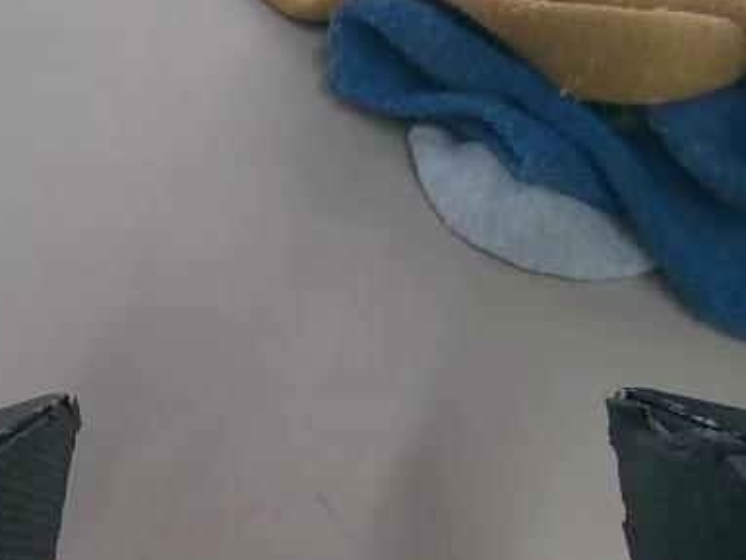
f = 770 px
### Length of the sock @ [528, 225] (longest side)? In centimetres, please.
About 6.7 centimetres.

